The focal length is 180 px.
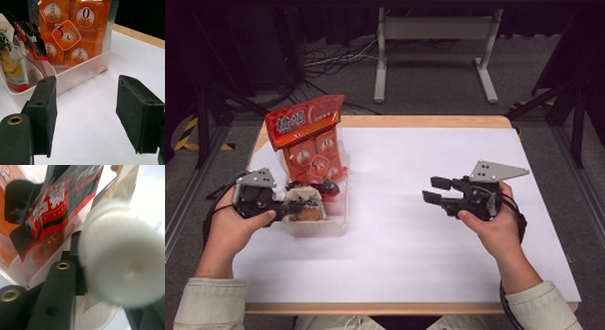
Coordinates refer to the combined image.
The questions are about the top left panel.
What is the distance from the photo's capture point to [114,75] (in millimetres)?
378

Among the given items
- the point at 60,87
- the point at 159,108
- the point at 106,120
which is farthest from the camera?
the point at 60,87

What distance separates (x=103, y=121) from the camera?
0.933 feet

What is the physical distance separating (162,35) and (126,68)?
1.387 metres

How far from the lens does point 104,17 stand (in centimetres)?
34.0

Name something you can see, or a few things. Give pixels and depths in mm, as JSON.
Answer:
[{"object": "spouted pouch", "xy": [7, 56], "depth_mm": 313}]

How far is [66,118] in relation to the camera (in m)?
0.296

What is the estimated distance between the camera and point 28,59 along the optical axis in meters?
0.336

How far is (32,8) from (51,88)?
32.1 centimetres

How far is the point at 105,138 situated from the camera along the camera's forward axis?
0.859ft

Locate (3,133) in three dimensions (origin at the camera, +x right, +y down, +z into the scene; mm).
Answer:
(-28, 18, 60)

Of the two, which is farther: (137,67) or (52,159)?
(137,67)

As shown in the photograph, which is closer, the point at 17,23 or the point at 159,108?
the point at 159,108

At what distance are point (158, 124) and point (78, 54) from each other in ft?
1.010

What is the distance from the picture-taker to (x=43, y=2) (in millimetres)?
341

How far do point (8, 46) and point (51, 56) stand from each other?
9.5 cm

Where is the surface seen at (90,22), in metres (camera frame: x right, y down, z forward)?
(0.015, -0.119, 0.343)

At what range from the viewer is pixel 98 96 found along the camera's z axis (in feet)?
1.083
